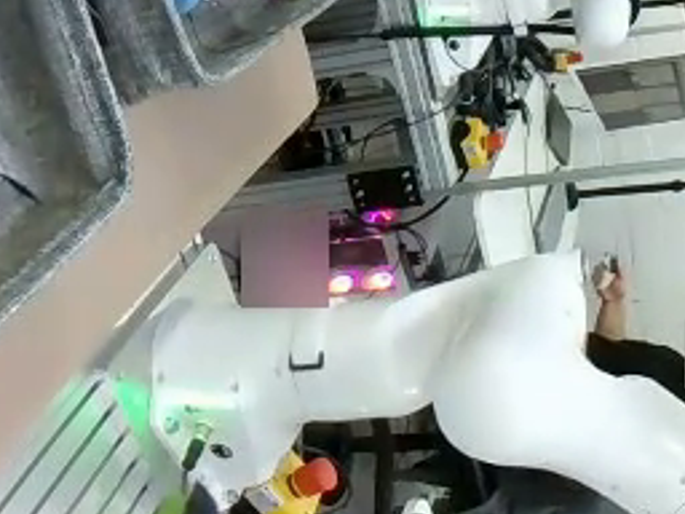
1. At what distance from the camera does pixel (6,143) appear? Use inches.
~21.1 in
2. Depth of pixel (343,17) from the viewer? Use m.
~1.892 m
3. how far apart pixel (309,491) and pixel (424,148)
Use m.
~1.015 m
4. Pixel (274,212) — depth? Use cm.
~209.8 cm
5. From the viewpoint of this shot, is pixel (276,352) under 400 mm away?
No
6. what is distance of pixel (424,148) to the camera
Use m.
~1.900 m
